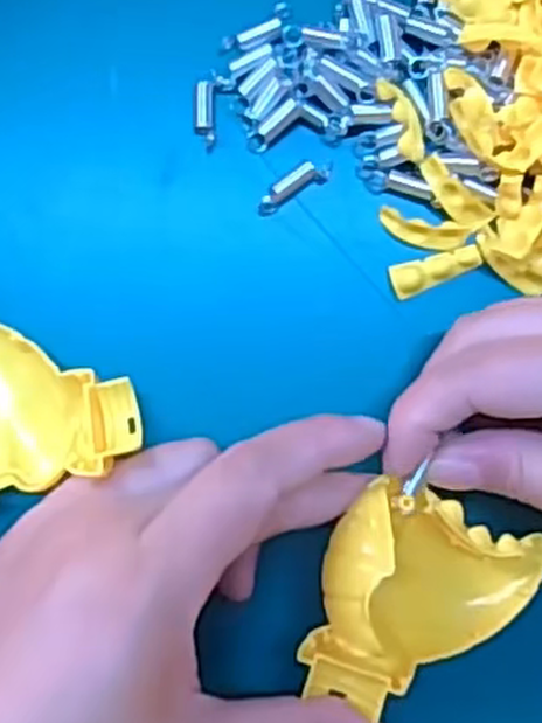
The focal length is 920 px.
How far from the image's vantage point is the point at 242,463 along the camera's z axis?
249 millimetres

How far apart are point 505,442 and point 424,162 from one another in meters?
0.09

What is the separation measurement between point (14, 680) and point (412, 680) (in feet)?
0.36

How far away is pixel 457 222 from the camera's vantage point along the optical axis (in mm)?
300

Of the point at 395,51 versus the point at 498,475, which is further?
the point at 395,51

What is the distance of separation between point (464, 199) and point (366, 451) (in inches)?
3.56

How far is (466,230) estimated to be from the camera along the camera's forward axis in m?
0.30

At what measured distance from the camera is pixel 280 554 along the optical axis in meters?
0.30

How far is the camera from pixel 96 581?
23.6 cm

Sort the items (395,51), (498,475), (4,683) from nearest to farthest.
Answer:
(4,683) < (498,475) < (395,51)

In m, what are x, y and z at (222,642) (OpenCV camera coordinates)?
(-0.014, 0.084, 0.294)

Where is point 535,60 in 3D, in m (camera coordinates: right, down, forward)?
(0.082, -0.093, 0.271)

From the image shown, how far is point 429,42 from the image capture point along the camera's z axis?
294 millimetres

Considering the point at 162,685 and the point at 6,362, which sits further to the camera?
the point at 6,362

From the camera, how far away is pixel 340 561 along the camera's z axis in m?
0.27

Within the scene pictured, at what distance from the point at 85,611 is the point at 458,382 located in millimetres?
111

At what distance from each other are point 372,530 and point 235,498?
0.04 m

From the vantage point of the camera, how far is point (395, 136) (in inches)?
11.56

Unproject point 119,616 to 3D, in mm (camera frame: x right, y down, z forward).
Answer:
(-36, 60, 232)

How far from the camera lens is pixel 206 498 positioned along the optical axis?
0.24 m

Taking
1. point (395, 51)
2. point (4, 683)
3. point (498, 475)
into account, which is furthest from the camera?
point (395, 51)

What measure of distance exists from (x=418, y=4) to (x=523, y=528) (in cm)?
17.3
